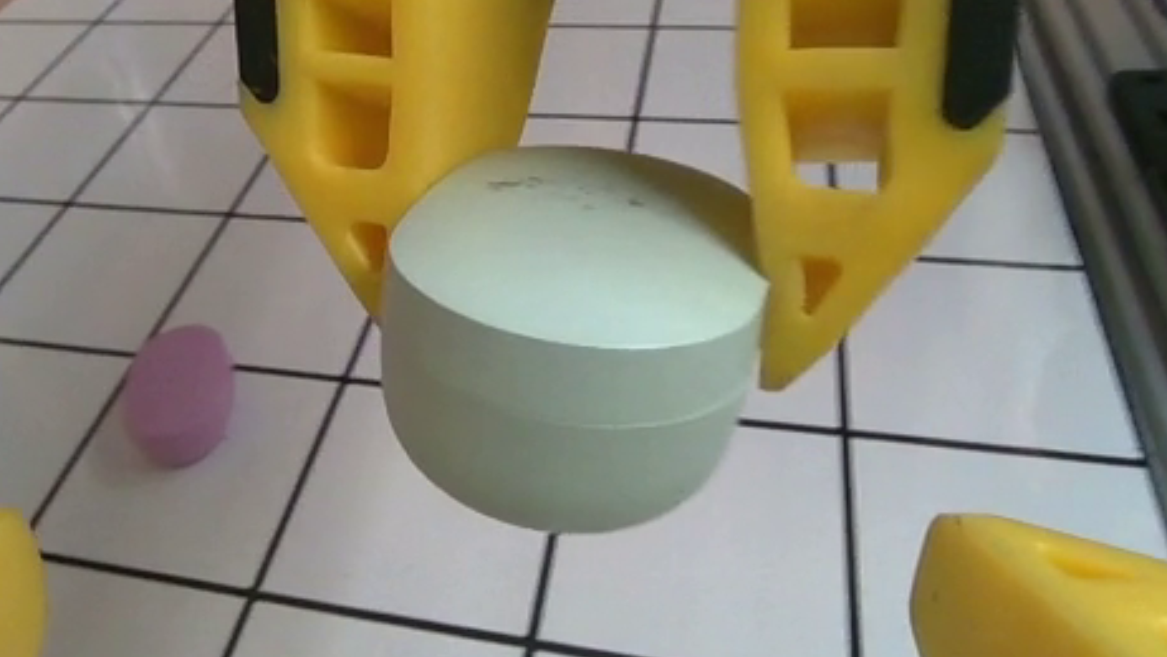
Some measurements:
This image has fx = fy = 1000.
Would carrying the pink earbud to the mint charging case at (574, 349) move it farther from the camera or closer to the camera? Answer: Closer
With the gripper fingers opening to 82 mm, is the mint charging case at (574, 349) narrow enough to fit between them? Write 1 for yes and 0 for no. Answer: 1
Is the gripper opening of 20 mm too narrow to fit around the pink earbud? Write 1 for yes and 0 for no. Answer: 1
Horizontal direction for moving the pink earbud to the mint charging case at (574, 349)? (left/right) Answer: Right
